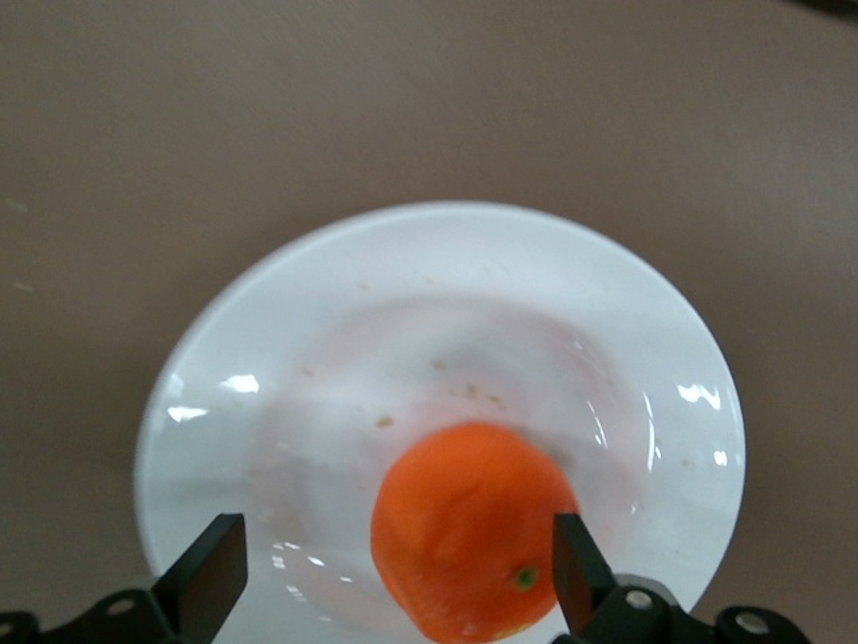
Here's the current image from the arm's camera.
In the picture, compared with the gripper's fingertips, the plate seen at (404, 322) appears higher.
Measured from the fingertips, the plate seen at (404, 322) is 69 millimetres away.
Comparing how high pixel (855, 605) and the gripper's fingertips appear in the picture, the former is lower.
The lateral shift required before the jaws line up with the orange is 22 millimetres to the right.
